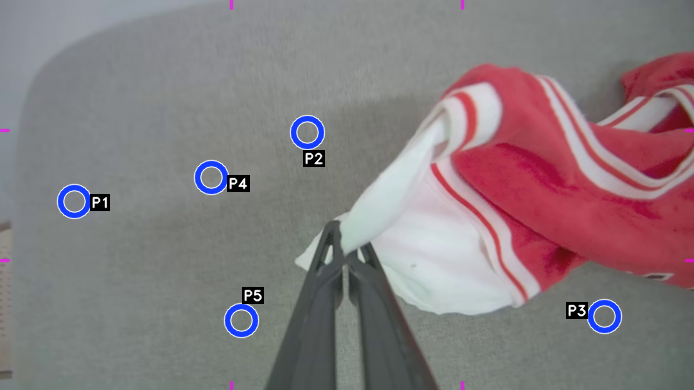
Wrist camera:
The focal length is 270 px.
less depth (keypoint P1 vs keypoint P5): keypoint P5
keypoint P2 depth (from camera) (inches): 9.4
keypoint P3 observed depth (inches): 8.1
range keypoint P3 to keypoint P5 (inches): 11.4
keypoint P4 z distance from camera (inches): 9.1
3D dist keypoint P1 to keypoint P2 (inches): 8.6
